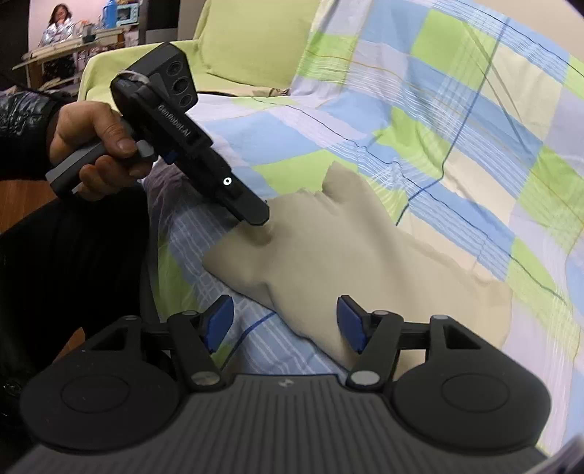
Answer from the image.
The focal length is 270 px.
Q: Calculate the distance from pixel (250, 148) to pixel (201, 347). Answer in inches. Reply in plain English.
A: They're about 13.3 in apart.
Q: So is pixel (201, 347) further from the camera than 1 in, would you say? Reply YES or NO.
A: YES
Q: When you look at this photo, can you tell me which of the two, pixel (250, 148) or pixel (149, 34), is positioned farther away from the camera that took it? Reply in plain English.
A: That would be pixel (149, 34).
